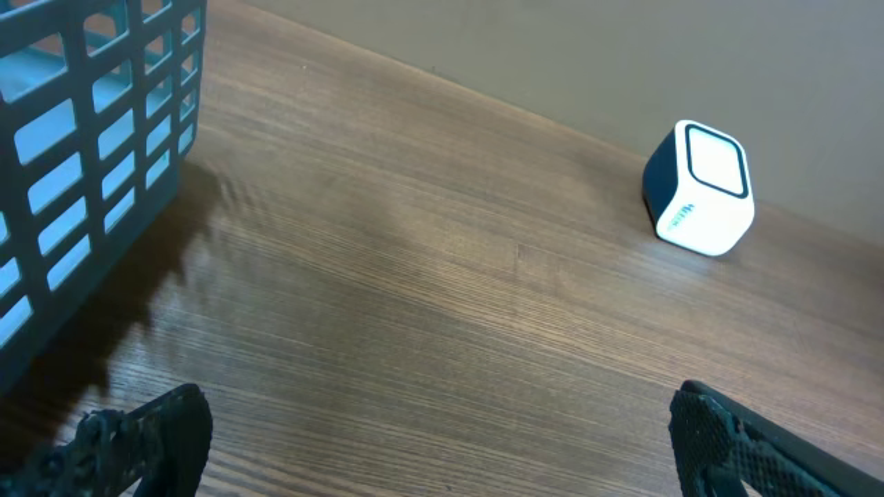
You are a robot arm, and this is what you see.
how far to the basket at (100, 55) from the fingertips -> 171 mm
